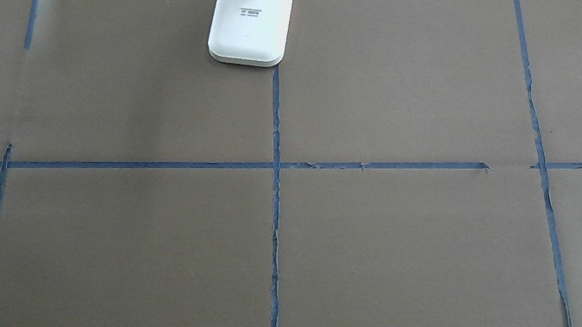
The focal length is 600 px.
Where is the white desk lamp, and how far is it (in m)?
(249, 26), 0.957 m
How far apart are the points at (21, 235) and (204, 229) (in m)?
0.259
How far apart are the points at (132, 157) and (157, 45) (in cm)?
20.6
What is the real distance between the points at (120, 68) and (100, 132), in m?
0.114
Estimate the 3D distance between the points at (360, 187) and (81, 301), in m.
0.426
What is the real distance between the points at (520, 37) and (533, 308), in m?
0.454
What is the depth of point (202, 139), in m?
0.908
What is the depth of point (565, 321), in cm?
81.7
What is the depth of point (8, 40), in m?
0.974
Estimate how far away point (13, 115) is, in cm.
92.5
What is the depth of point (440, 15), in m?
0.989
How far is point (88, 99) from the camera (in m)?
0.934
